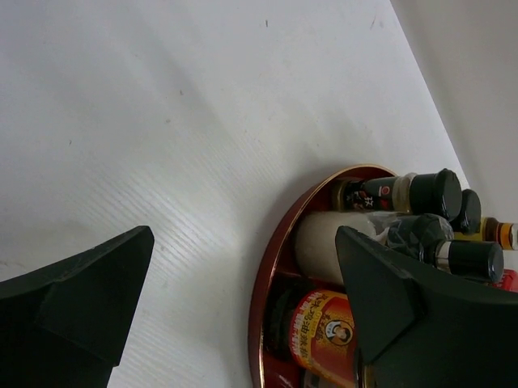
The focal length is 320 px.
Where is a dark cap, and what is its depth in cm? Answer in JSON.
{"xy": [435, 193], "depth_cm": 23.6}
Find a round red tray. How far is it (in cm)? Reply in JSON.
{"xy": [272, 372], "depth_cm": 25.9}
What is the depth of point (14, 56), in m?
0.166
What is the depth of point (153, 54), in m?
0.212
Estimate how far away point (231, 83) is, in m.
0.251
